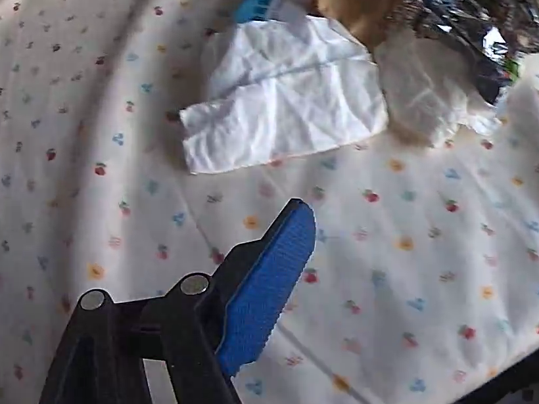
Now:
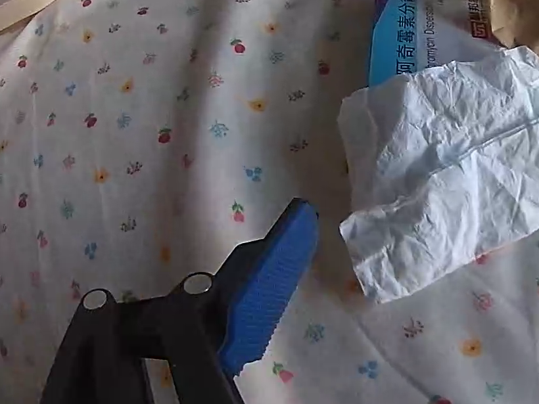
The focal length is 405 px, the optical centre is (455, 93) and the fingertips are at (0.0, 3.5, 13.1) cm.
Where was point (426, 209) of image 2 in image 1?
[233, 109]
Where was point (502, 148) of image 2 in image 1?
[296, 81]
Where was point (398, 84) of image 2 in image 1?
[233, 29]
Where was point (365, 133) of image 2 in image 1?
[210, 61]
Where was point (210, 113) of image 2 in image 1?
[130, 47]
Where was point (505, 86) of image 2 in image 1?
[305, 38]
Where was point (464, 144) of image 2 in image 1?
[270, 73]
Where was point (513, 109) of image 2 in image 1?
[308, 54]
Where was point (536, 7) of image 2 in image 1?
out of view
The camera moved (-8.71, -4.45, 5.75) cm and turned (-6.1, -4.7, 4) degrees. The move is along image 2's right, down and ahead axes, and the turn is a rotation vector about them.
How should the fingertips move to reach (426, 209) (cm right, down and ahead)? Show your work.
Same point in image 1: (233, 109)
Lens distortion: too large to triangulate
Estimated depth ≈ 13.5 cm
Right of the camera = (x − centre x) × depth / focal length = (426 − 455) × 13.5 / 405 = -1.0 cm
Down from the camera = (y − centre y) × depth / focal length = (209 − 93) × 13.5 / 405 = 3.9 cm
Offset = (right, down, depth) − fingertips = (-1.0, 3.9, 13.5) − (0.0, 3.5, 13.1) = (-1.0, 0.4, 0.4) cm
Between the fingers? yes
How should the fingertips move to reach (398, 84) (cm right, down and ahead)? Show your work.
Same point in image 1: (233, 29)
Lens distortion: too large to triangulate
Estimated depth ≈ 14.2 cm
Right of the camera = (x − centre x) × depth / focal length = (398 − 455) × 14.2 / 405 = -2.0 cm
Down from the camera = (y − centre y) × depth / focal length = (84 − 93) × 14.2 / 405 = -0.3 cm
Offset = (right, down, depth) − fingertips = (-2.0, -0.3, 14.2) − (0.0, 3.5, 13.1) = (-2.0, -3.8, 1.1) cm
Between the fingers? no
